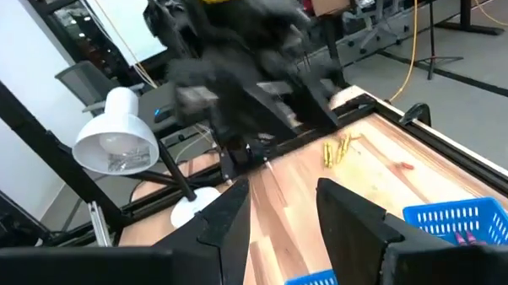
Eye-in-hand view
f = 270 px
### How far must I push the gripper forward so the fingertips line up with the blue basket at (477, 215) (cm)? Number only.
22

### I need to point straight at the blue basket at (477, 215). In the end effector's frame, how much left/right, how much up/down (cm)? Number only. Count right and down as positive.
[28, 17]

